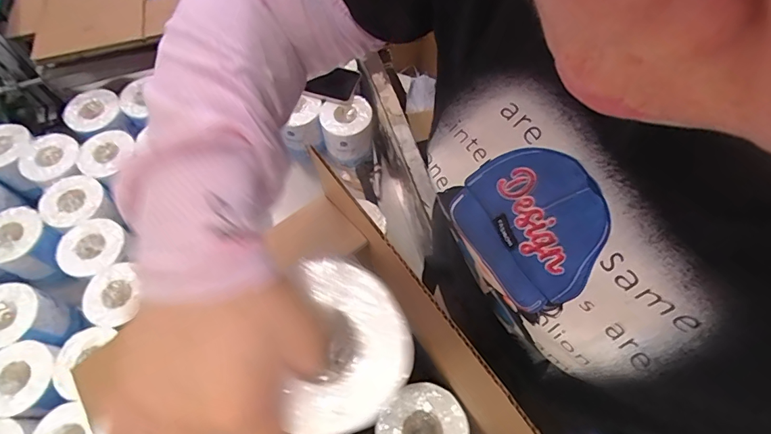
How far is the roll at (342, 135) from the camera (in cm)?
85.3
